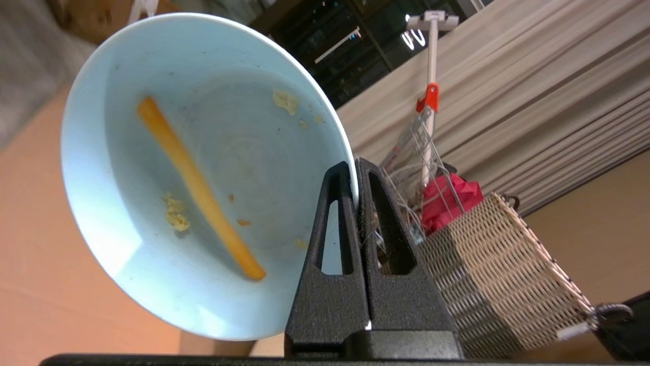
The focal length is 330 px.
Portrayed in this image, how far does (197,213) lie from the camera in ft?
0.581

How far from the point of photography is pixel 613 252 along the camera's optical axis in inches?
41.93

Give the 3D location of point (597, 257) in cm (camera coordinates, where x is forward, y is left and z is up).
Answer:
(108.2, -90.0, -24.1)

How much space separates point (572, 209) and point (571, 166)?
0.790 feet

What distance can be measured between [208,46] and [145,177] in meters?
0.074

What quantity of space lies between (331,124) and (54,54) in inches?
51.11

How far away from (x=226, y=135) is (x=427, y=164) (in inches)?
40.80

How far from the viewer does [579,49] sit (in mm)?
1394

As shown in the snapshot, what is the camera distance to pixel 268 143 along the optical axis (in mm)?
164

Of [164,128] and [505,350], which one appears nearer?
[164,128]

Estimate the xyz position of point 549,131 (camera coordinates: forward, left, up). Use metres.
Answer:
(1.479, -1.010, 0.246)

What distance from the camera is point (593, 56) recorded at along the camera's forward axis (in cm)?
139.0

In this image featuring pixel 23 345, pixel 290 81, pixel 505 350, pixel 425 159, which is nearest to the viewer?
pixel 290 81

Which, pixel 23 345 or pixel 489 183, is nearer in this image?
pixel 23 345

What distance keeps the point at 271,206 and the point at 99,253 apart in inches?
3.11

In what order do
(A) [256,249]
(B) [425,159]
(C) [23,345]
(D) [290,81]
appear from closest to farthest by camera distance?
(D) [290,81], (A) [256,249], (C) [23,345], (B) [425,159]

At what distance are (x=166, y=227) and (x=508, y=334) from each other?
2.258ft

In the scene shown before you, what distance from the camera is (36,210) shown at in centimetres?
64.3

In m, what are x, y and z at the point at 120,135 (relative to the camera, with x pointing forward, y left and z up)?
(0.146, 0.093, 0.022)

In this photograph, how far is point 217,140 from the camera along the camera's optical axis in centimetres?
17.0

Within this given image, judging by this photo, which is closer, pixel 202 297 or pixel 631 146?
pixel 202 297

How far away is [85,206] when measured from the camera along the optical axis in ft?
0.441

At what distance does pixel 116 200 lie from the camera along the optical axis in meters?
0.148
